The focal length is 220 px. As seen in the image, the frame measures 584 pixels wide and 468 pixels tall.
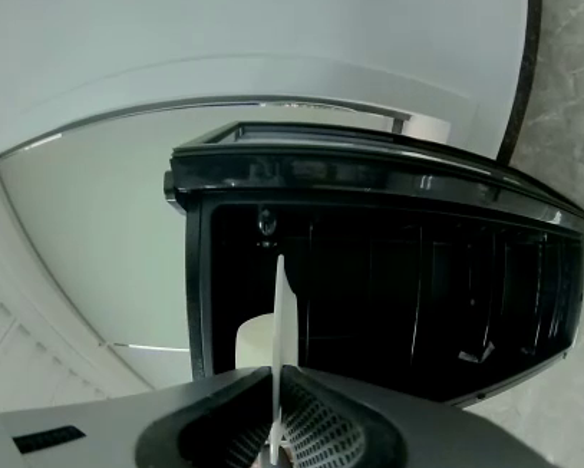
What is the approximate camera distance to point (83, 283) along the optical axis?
3.795 ft

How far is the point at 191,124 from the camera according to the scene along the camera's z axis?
2.651ft

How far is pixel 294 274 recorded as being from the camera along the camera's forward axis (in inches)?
22.36

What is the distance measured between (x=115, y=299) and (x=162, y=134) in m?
1.276

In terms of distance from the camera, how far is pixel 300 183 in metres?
0.243

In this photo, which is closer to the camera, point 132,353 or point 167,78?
point 167,78

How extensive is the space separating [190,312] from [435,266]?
689 millimetres

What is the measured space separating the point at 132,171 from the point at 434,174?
113.7 cm

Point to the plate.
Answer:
(281, 328)

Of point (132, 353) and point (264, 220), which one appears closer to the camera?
point (264, 220)

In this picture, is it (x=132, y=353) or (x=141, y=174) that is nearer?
(x=141, y=174)

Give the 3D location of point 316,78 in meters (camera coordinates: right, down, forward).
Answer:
(0.076, -0.456, 0.570)

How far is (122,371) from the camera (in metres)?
1.734

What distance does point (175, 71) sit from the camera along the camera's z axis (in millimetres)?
518

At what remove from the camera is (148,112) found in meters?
0.742

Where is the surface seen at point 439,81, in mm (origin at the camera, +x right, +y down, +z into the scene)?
(473, -495, 554)

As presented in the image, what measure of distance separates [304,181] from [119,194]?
1.116 m

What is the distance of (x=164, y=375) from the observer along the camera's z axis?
77.80 inches
